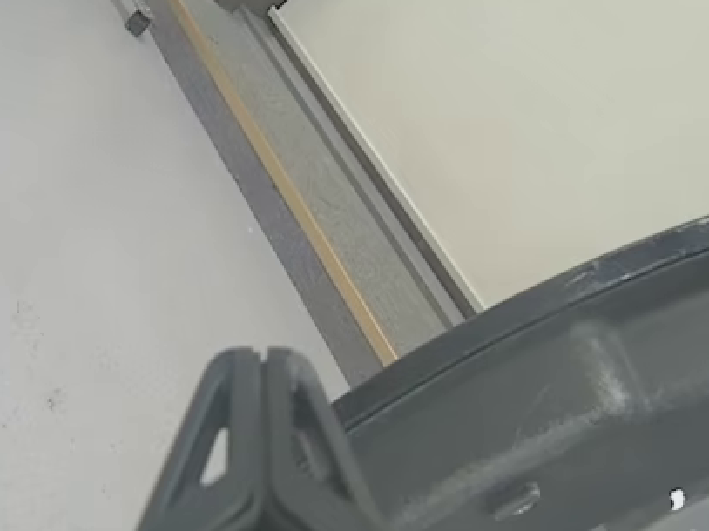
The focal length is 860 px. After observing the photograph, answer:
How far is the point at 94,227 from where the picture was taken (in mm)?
1274

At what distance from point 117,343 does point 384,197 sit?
3.047ft

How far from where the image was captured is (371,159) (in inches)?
78.15

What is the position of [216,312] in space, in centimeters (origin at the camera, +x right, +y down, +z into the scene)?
(-22.8, 8.0, 139.7)

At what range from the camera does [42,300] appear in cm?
106.0

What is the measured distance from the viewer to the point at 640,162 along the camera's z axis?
1.635m

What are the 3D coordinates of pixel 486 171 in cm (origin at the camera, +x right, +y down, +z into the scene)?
(27.8, -19.6, 182.1)

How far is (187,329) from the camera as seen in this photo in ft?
4.233

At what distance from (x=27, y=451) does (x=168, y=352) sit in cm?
35.1

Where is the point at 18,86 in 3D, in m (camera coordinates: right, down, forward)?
(-0.554, -0.296, 1.368)

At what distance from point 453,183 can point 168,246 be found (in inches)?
27.94

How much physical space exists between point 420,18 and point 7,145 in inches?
42.11

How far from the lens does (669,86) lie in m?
1.623

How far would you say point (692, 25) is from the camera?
1610 mm

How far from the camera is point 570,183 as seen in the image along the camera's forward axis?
1.712 m

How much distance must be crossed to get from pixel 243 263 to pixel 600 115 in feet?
2.458

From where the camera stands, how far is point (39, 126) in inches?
52.43

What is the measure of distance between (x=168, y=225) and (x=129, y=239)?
0.135m
